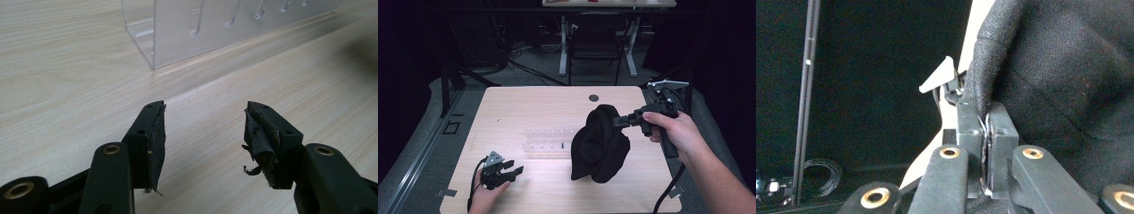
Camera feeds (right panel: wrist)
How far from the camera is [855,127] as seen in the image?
1253 millimetres

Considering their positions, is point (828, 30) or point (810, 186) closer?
point (828, 30)

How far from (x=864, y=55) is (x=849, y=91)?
0.196 metres

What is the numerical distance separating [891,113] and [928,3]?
61.5 cm

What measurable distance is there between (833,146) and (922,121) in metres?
0.491

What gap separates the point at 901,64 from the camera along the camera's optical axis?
1.216m

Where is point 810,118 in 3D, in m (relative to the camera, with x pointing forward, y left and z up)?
(1.148, 0.649, -0.053)

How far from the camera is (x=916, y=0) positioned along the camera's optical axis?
1.125 metres

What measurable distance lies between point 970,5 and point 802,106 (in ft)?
3.178

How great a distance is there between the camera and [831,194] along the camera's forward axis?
1.290 meters

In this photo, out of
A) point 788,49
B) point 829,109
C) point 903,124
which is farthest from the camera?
point 903,124

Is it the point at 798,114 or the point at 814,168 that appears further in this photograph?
the point at 814,168

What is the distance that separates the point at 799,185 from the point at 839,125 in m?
0.342

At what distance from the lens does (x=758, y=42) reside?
0.964 m

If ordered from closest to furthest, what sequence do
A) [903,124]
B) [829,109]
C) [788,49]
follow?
1. [788,49]
2. [829,109]
3. [903,124]

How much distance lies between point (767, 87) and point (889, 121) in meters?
0.559

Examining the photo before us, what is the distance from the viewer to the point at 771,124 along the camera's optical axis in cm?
109.7

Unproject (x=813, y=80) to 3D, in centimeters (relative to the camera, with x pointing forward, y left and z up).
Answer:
(109.1, 60.5, 12.1)

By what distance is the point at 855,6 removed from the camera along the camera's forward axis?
1.041 meters

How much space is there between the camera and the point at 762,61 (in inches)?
39.14

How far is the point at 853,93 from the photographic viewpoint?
1182mm

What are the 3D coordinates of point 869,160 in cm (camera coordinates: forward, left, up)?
(136.0, 43.1, -30.8)
